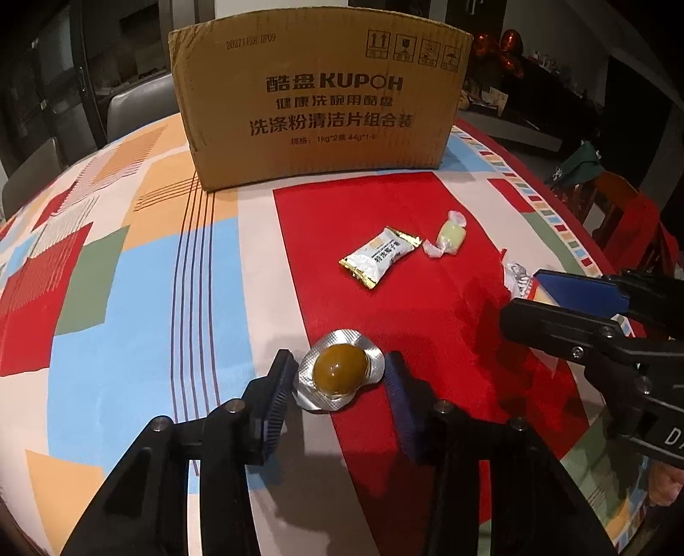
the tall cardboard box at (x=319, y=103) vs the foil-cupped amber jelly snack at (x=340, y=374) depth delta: 5 centimeters
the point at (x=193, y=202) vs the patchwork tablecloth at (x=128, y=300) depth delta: 6 centimeters
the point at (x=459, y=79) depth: 15 centimeters
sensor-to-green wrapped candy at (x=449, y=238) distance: 17 centimeters
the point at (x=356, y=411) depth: 11 centimeters
